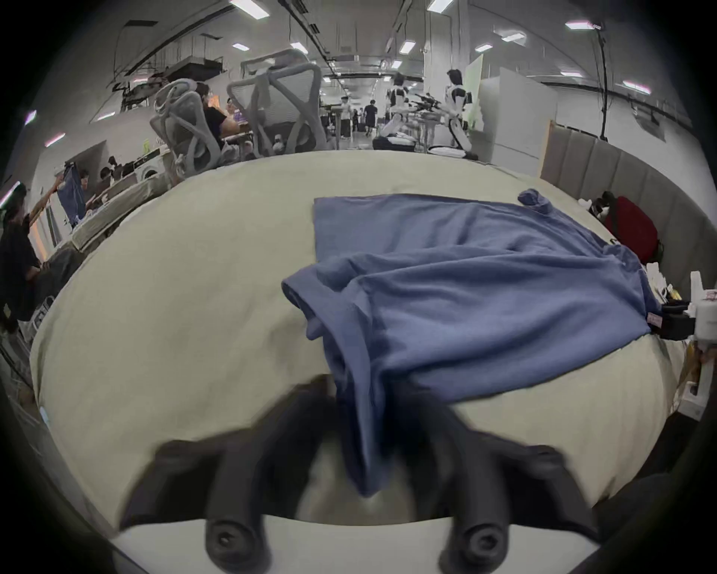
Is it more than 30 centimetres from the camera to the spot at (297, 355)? no
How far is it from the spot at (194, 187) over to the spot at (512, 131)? Just about 351.5 centimetres.
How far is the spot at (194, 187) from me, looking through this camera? Estimated at 57.5 centimetres.
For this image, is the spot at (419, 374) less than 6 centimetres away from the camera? no
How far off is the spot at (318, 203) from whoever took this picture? The depth is 30.4 centimetres.
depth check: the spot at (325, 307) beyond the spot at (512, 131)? no
